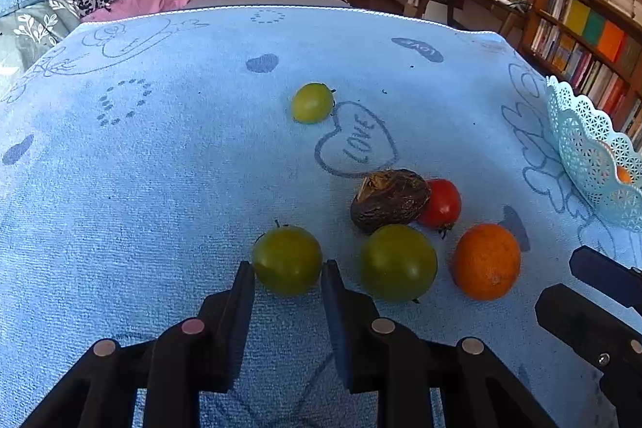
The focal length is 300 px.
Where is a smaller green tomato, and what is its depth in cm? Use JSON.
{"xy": [313, 103], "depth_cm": 19.4}
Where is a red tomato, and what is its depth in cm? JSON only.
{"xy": [440, 203], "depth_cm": 14.2}
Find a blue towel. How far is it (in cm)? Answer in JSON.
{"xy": [97, 213], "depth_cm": 14.3}
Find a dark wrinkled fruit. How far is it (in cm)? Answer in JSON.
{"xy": [389, 201], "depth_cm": 13.3}
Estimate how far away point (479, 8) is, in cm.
177.1
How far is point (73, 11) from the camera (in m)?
0.653
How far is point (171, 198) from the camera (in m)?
0.155
